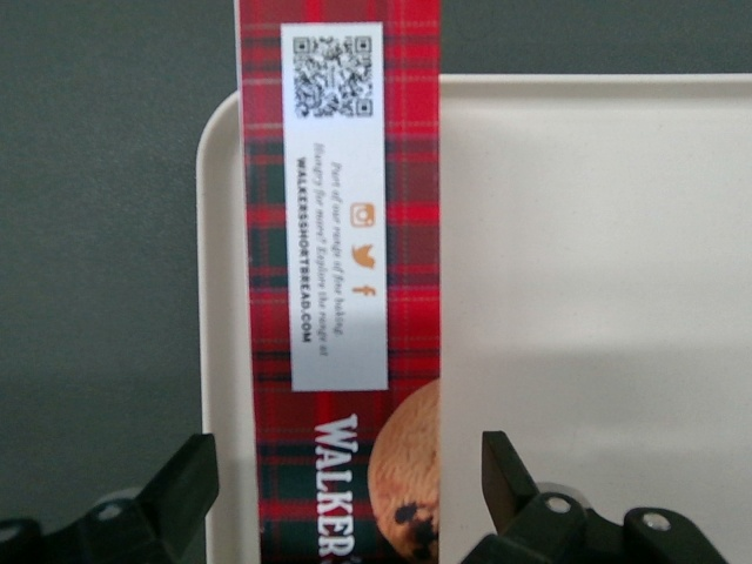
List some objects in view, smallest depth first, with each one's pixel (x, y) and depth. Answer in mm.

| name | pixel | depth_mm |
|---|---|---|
| red tartan cookie box | [340, 102] | 109 |
| white plastic tray | [597, 232] | 180 |

